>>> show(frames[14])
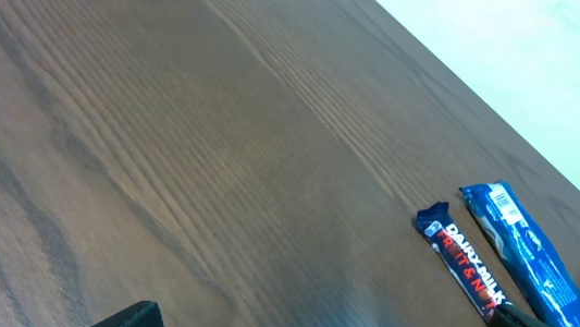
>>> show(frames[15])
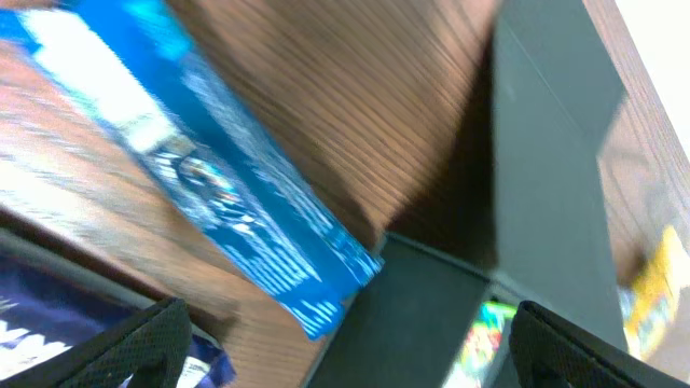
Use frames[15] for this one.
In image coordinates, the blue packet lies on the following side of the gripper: left.
